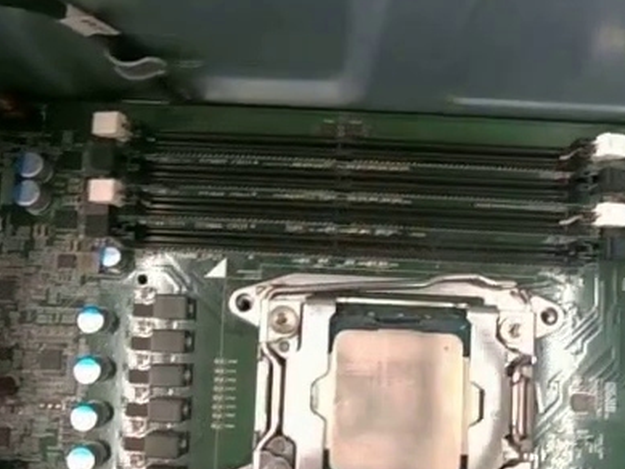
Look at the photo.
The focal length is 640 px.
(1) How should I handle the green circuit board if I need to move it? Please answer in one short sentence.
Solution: Hold it by its edges and ground yourself first to avoid static damage.
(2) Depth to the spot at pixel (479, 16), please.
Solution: About 15.5 cm.
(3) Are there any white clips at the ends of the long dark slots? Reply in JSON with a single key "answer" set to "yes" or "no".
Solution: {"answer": "yes"}
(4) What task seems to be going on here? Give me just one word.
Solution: Assembly
